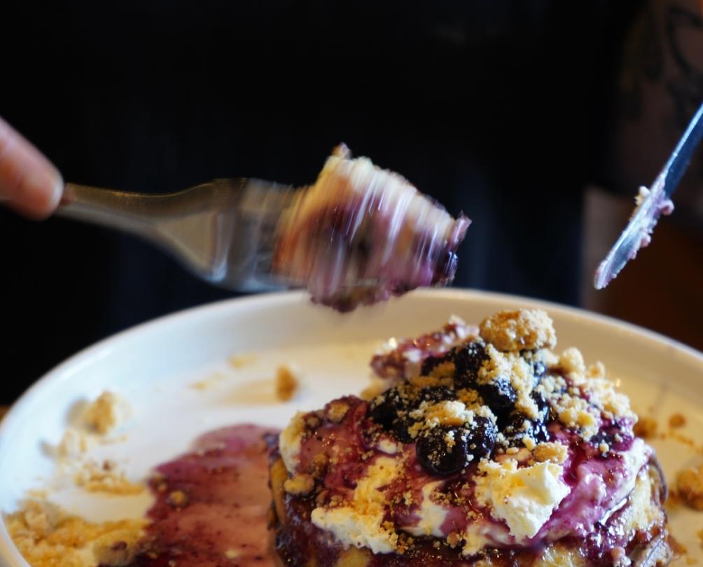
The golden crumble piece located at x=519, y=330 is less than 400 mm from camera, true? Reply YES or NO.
YES
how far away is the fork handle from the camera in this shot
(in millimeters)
Estimated at 309 mm.
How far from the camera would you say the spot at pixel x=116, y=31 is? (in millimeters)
443 mm or so.
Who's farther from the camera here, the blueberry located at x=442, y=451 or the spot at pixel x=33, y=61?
That's the spot at pixel x=33, y=61.
